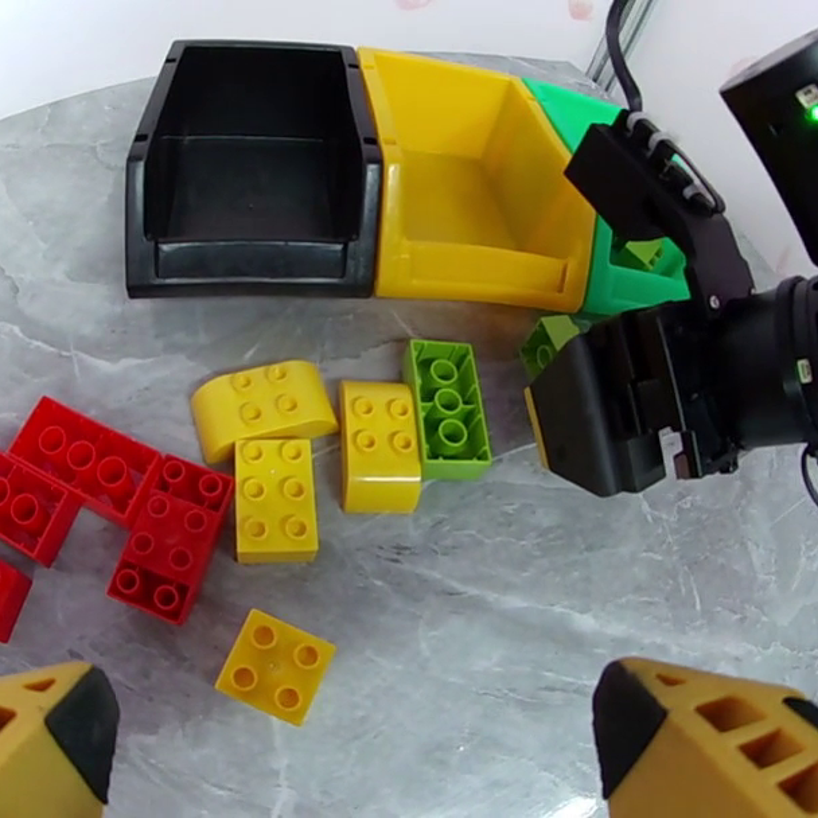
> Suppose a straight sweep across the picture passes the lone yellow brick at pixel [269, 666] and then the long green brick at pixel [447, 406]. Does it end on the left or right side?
Right
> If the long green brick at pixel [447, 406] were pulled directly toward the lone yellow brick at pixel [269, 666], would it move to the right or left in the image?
Left
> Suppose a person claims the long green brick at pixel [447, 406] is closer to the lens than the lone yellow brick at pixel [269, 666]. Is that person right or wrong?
Wrong
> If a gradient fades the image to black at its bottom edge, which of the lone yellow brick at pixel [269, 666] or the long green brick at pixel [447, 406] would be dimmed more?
The lone yellow brick
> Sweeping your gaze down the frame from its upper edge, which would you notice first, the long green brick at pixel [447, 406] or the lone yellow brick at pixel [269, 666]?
The long green brick
